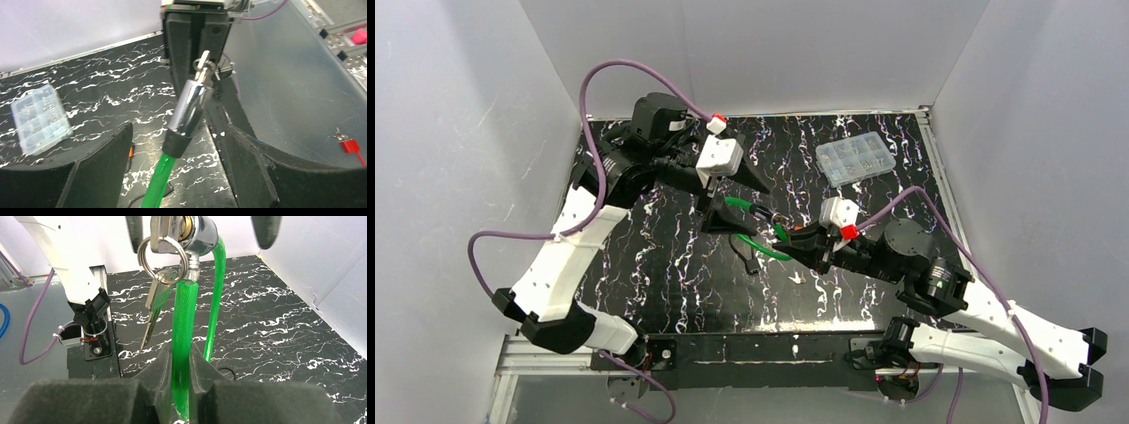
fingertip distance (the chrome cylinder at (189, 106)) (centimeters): 2.6
